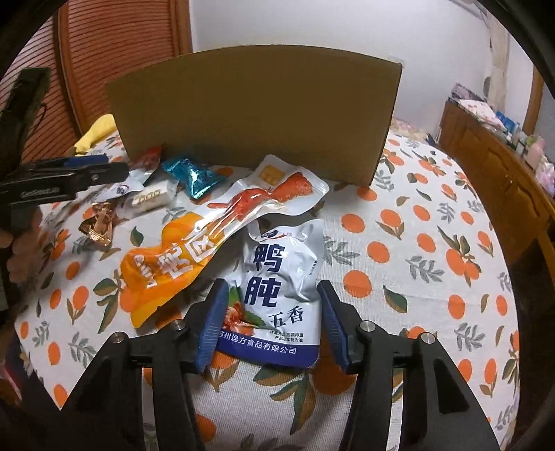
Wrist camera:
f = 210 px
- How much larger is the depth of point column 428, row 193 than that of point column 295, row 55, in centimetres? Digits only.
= 8
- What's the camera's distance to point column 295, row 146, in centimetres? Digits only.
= 18
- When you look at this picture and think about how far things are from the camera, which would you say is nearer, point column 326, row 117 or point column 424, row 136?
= point column 326, row 117
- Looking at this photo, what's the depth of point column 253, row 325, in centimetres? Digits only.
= 10
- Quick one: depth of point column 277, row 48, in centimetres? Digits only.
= 11
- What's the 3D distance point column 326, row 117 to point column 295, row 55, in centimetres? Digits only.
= 6
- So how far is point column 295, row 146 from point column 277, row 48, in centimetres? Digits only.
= 9
